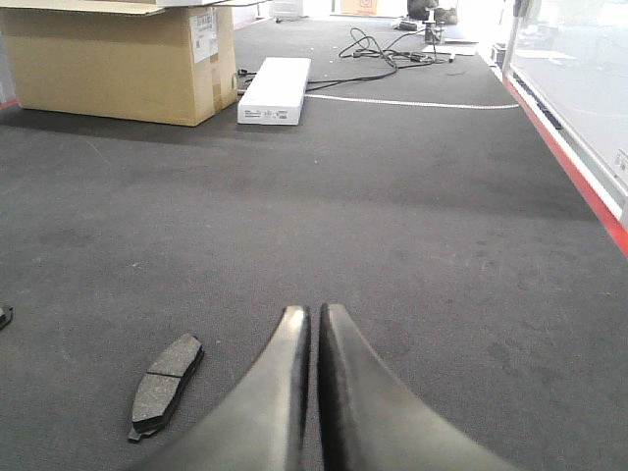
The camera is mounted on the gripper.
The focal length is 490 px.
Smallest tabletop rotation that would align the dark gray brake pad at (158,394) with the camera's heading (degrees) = 11
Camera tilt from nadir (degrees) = 60
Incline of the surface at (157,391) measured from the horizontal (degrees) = 0
